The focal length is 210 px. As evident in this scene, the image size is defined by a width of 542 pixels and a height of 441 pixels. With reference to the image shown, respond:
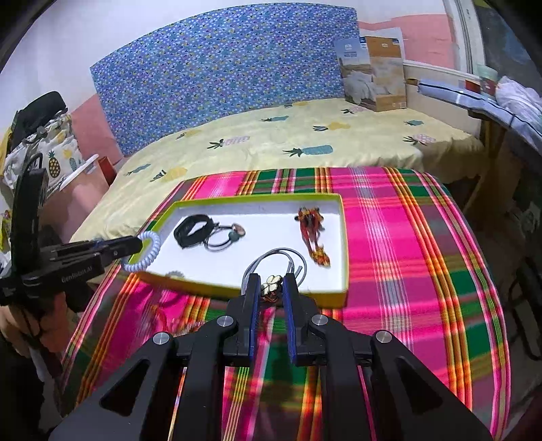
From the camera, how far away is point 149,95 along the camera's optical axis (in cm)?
101.7

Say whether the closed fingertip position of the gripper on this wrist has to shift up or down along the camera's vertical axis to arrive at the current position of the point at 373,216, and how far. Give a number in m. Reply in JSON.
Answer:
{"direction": "up", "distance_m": 0.052}

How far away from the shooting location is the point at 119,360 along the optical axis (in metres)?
0.164

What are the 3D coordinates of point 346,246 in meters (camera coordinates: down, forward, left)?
(0.018, 0.202, -0.078)

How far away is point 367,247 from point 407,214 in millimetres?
96

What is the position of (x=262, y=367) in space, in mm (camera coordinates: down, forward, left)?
(126, 158, 7)

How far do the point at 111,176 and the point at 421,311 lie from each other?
159.2 cm

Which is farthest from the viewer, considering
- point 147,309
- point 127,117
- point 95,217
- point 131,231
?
point 127,117

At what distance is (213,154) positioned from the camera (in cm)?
80.2

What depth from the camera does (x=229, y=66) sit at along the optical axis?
1036mm

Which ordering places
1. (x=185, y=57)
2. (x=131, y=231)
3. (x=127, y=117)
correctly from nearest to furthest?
(x=131, y=231), (x=185, y=57), (x=127, y=117)

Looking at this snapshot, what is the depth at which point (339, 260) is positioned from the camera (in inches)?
9.07

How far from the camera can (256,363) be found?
16.1cm

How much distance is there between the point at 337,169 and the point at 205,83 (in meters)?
1.212

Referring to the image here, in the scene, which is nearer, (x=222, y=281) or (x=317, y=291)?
(x=317, y=291)

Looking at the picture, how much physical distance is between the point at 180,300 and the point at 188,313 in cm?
2.4

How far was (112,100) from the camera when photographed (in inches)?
36.72

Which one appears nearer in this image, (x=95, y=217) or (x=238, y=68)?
(x=95, y=217)

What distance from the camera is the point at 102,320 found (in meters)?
0.209

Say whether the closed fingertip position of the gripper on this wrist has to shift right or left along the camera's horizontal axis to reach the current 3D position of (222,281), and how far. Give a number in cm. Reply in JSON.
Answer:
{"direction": "left", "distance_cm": 5.7}

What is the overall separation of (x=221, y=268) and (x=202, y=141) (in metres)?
0.935

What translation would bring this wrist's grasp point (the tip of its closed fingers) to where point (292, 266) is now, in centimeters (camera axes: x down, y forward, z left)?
(0.8, 10.7, -2.5)

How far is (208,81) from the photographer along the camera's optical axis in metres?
1.073

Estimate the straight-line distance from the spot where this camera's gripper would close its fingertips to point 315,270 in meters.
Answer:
0.111

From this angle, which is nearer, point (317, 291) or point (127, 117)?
point (317, 291)

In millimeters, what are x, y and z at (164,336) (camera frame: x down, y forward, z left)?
(39, 62, 38)

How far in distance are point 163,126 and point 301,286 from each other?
1458mm
